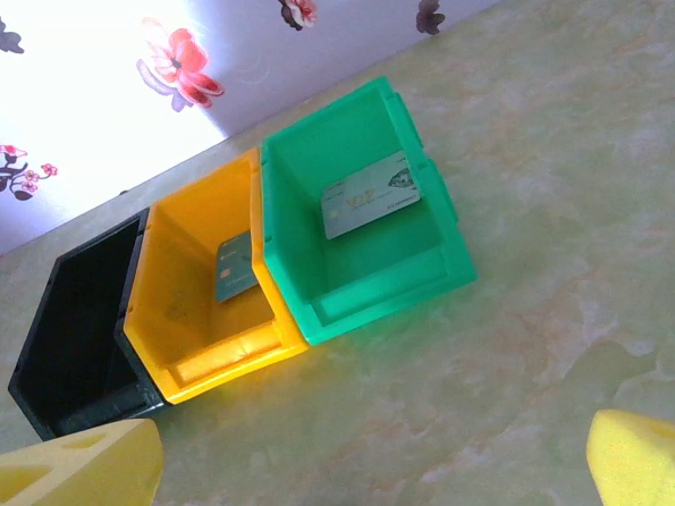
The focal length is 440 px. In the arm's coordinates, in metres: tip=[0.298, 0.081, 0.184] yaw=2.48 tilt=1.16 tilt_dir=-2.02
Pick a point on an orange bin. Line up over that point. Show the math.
Orange bin: pixel (193, 364)
Going straight down, the gripper lands: below the image
Gap right in the image: about -0.200 m
Gap up in the image: about 0.114 m
Image right, in the arm's axes = (cos(yaw), sin(yaw)) = (cos(2.48), sin(2.48)) = (-0.789, 0.614)
Image up, in the arm's axes = (-sin(yaw), cos(yaw)) = (-0.614, -0.789)
Move = gap right * image right + gap up * image up = -0.200 * (-0.789, 0.614) + 0.114 * (-0.614, -0.789) = (0.088, -0.213) m
New position = tip + move = (0.298, 0.081) + (0.088, -0.213) = (0.386, -0.132) m
Length of the move = sqrt(0.088^2 + (-0.213)^2) = 0.230 m
Lined up before the move (within 0.02 m)? 0.230 >= 0.02, so no
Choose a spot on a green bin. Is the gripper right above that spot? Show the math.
Green bin: pixel (386, 276)
Going straight down, the gripper lands: below the image
Gap right in the image: about -0.047 m
Gap up in the image: about 0.142 m
Image right, in the arm's axes = (cos(yaw), sin(yaw)) = (cos(2.48), sin(2.48)) = (-0.789, 0.614)
Image up, in the arm's axes = (-sin(yaw), cos(yaw)) = (-0.614, -0.789)
Move = gap right * image right + gap up * image up = -0.047 * (-0.789, 0.614) + 0.142 * (-0.614, -0.789) = (-0.050, -0.141) m
New position = tip + move = (0.298, 0.081) + (-0.050, -0.141) = (0.248, -0.060) m
Length of the move = sqrt((-0.050)^2 + (-0.141)^2) = 0.150 m
Lined up (within 0.02 m)? 0.150 >= 0.02, so no
